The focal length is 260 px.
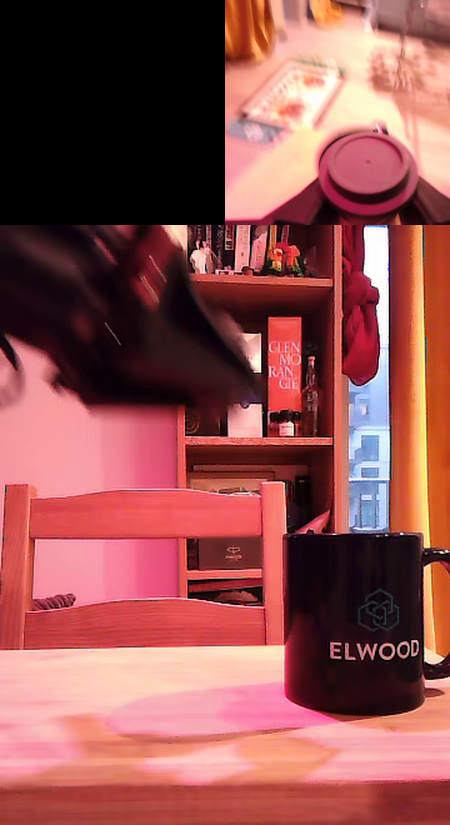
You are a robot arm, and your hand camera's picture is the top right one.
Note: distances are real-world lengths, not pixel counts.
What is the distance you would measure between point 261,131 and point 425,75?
1171 mm

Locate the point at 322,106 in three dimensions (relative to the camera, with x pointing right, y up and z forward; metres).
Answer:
(-0.089, 0.035, 1.569)

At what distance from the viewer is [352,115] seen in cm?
151.5

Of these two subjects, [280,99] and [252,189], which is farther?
[280,99]

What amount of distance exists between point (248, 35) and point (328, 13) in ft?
3.498

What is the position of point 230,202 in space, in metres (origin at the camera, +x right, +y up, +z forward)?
(-0.118, -0.100, 0.306)

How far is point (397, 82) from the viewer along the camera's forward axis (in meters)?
1.777

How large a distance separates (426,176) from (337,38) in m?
2.076

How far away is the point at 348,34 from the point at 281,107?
1.098 metres

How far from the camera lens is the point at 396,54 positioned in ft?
6.790

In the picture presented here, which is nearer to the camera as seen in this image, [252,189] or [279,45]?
[252,189]

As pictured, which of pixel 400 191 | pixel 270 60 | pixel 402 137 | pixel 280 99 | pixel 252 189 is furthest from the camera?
pixel 270 60

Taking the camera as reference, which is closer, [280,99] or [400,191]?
[400,191]

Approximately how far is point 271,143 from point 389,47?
1.307 m

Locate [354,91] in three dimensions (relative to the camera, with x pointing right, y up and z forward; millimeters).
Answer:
(105, 132, 1686)

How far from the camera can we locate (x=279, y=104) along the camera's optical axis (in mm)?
1578

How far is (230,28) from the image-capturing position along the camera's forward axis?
6.005 ft

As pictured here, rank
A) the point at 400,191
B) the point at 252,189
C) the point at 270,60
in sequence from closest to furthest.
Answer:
the point at 400,191
the point at 252,189
the point at 270,60

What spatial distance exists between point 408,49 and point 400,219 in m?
2.186

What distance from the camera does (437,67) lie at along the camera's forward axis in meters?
1.946

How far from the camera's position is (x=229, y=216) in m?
0.293

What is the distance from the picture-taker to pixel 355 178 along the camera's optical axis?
0.090 metres

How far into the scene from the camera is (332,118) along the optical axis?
149.1 cm
